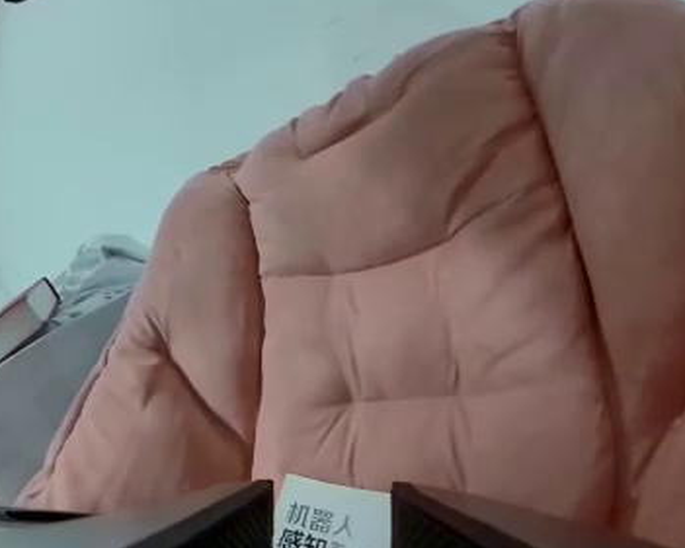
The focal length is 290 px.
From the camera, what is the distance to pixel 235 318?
33.3 centimetres

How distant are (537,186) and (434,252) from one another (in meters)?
0.107

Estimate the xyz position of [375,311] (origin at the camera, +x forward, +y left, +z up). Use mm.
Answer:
(286, -33, -35)

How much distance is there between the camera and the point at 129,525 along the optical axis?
0.048 metres

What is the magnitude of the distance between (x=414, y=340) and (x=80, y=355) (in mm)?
420

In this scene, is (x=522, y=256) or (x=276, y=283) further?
(x=276, y=283)

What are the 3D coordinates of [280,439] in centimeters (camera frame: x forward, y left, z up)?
(27.2, 6.6, -17.1)

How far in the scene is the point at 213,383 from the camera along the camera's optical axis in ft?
0.980

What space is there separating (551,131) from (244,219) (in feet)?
1.169

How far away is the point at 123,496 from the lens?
0.176 metres

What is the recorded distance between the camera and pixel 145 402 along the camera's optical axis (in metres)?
0.249

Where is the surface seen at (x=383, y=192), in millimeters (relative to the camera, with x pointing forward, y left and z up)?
(287, -39, 79)

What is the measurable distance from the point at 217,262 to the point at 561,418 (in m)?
0.376

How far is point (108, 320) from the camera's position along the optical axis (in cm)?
35.8

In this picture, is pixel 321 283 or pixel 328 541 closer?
pixel 328 541

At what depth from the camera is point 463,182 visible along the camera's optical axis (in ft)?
0.830

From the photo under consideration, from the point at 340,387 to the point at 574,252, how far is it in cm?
23.9

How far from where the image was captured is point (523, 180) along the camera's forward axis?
229 millimetres

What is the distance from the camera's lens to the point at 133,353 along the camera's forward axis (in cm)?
28.3

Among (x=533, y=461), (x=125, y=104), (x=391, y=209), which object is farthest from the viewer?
(x=125, y=104)

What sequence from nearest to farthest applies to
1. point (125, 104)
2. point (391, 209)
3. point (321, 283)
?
point (391, 209)
point (321, 283)
point (125, 104)

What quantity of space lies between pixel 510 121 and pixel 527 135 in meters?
0.019

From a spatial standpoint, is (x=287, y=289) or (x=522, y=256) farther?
(x=287, y=289)
